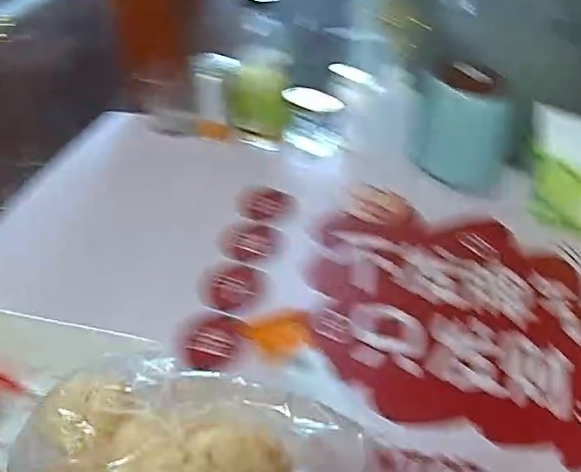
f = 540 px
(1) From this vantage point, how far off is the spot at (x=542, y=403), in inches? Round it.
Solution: The camera is 16 in from the spot at (x=542, y=403).
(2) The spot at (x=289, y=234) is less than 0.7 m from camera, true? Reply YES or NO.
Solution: YES.
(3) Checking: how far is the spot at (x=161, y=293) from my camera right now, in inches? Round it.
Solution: Its depth is about 19 in.
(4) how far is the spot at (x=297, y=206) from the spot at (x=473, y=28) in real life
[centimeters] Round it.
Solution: approx 35 cm
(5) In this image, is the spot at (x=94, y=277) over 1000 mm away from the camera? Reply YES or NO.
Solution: NO.
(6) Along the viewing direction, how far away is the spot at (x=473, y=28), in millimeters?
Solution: Estimated at 638 mm.
